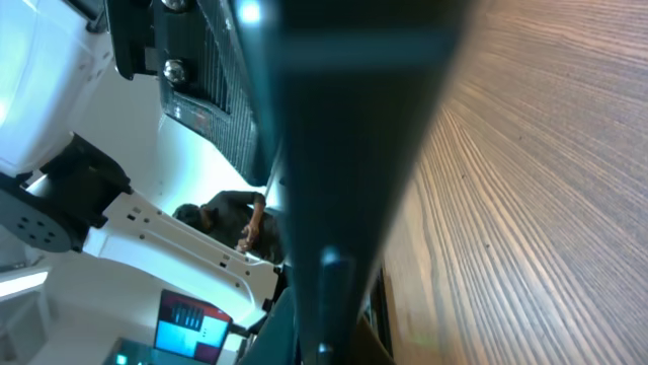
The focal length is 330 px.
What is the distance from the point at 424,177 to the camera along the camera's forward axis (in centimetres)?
45.8

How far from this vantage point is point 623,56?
22.6 cm

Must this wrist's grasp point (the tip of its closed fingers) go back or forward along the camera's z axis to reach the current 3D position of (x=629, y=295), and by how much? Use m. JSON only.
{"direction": "forward", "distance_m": 0.080}

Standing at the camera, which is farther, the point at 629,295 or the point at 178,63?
the point at 629,295

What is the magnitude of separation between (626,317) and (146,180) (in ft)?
9.115

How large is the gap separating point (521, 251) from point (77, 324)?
3.951 meters

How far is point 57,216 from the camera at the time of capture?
11.18 inches

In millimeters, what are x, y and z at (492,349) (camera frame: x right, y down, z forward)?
(131, 127, 248)

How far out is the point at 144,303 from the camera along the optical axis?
3055 mm

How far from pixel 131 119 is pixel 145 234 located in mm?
2462

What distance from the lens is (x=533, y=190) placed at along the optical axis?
263 mm

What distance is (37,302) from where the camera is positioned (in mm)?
2985

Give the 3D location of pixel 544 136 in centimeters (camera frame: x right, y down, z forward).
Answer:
(18.5, -3.8, 27.0)

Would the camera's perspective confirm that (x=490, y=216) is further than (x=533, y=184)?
Yes

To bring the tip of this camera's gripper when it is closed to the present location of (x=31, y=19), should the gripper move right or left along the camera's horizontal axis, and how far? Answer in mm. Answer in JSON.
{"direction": "left", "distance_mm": 166}

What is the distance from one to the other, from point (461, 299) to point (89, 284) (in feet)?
11.847

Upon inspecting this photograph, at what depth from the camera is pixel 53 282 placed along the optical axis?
116.71 inches

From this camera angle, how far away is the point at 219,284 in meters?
0.343

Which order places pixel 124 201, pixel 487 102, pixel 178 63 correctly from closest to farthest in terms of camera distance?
pixel 178 63, pixel 124 201, pixel 487 102

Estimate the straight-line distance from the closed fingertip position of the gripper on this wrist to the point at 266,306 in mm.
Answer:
285

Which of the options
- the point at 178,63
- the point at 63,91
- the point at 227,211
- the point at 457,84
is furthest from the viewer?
the point at 227,211

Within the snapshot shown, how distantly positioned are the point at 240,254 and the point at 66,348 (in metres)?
3.893

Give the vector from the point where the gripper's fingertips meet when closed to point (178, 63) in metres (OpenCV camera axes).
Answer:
(-0.042, -0.070, 0.002)

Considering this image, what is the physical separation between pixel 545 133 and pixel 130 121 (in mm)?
2691

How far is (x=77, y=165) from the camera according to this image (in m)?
0.311

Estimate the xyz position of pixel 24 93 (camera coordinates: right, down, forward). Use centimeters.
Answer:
(-20.1, -6.0, 22.1)

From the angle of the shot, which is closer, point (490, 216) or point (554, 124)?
point (554, 124)
